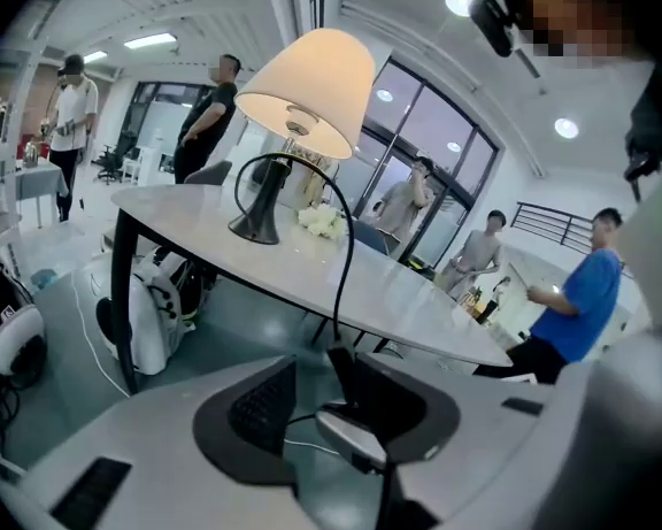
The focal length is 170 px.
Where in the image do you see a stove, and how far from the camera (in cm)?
I don't see any stove in this image.

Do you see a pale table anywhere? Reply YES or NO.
YES

